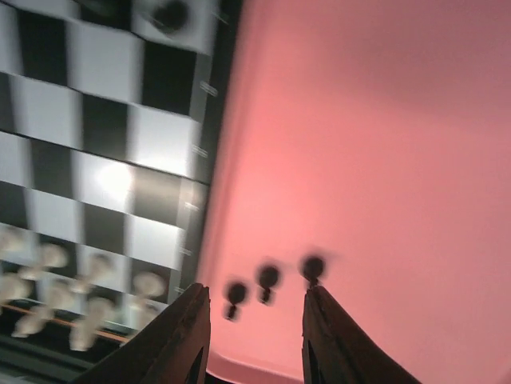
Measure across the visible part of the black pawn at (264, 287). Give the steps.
True size ≈ 2.3 cm
Endpoints: (260, 301), (272, 266)
Apparent size = √((272 − 260)² + (301 − 266)²) = 37 px
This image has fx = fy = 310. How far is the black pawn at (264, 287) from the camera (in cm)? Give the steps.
Depth = focal length × true size ÷ apparent size = 310 × 2.3 ÷ 37 = 19.3 cm
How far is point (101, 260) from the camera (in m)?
0.20
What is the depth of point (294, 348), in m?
0.23
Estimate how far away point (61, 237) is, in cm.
19.7
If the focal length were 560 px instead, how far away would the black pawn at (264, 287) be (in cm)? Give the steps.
Depth = focal length × true size ÷ apparent size = 560 × 2.3 ÷ 37 = 34.8 cm
